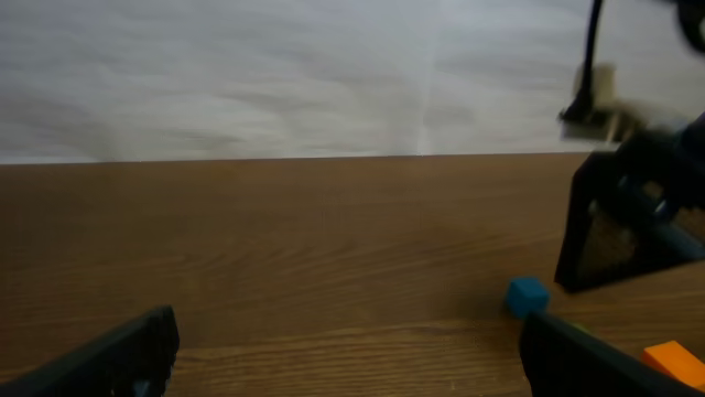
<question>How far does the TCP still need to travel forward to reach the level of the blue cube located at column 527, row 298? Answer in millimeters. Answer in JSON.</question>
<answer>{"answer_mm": 195}</answer>
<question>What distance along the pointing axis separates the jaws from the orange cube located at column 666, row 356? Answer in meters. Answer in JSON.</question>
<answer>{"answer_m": 0.095}</answer>
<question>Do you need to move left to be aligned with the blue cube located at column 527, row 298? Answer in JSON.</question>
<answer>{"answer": false}</answer>
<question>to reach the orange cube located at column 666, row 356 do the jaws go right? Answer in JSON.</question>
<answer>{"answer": true}</answer>
